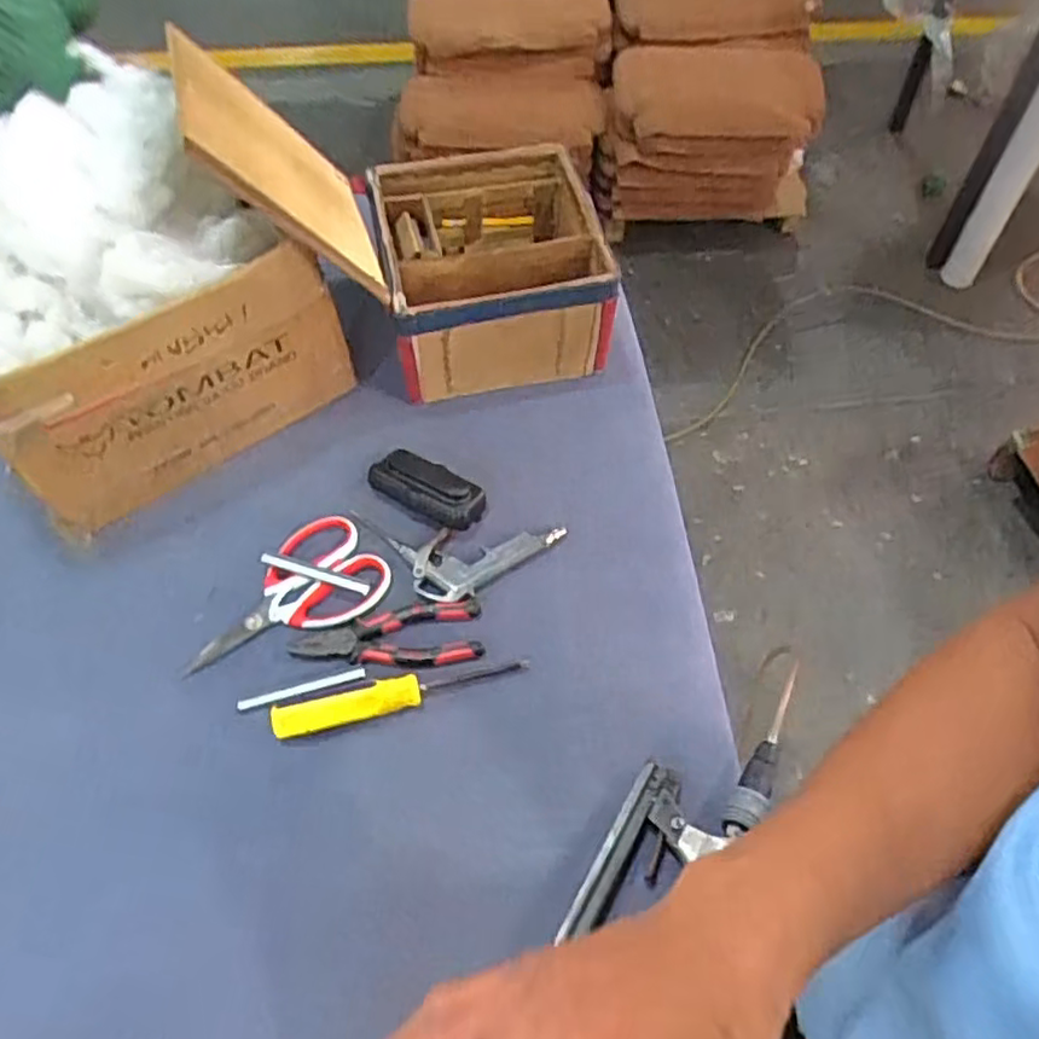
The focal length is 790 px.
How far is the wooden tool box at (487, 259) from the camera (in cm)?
81.7
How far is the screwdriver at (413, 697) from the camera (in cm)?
62.4
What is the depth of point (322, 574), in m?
0.677
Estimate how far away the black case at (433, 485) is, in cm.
72.2
